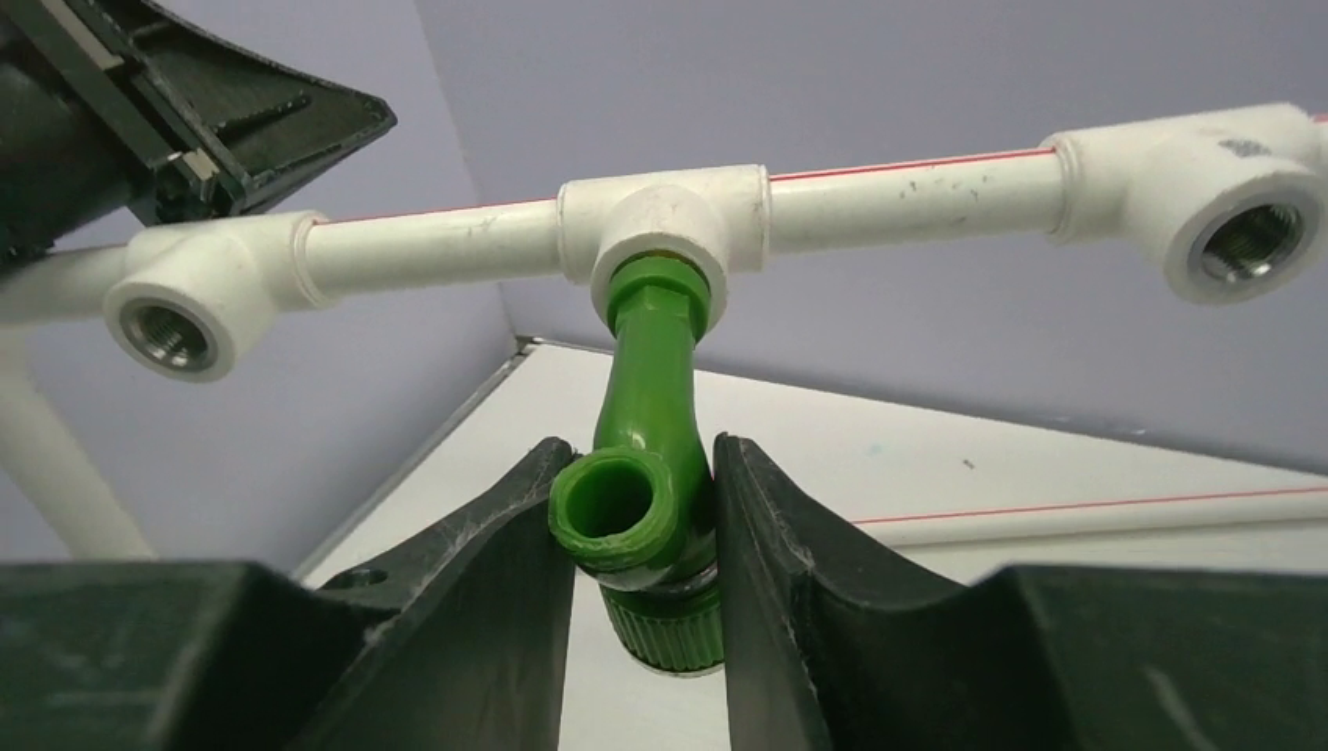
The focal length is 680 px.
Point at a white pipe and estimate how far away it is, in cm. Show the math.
Location: (984, 194)
Endpoints: (771, 214), (1062, 188)
Apparent span = sqrt((1062 - 771)^2 + (214 - 188)^2) = 292 px
Physical span: about 8.3 cm
Distance from the camera = focal length * physical span / apparent span = 680 * 8.3 / 292 = 19.3 cm
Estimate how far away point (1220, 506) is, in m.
0.536
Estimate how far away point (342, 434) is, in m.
0.700
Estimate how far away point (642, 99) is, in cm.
63.8
